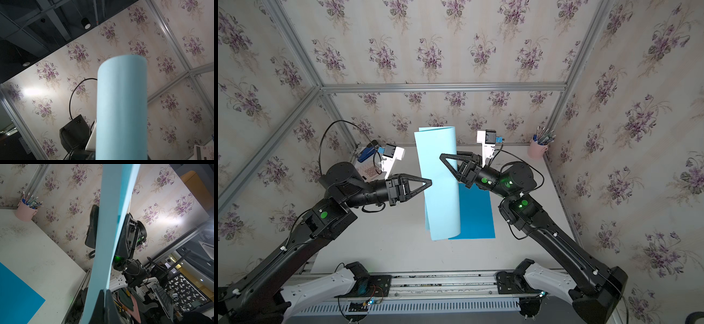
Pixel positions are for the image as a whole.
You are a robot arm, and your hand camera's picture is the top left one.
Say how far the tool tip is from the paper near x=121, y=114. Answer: 5cm
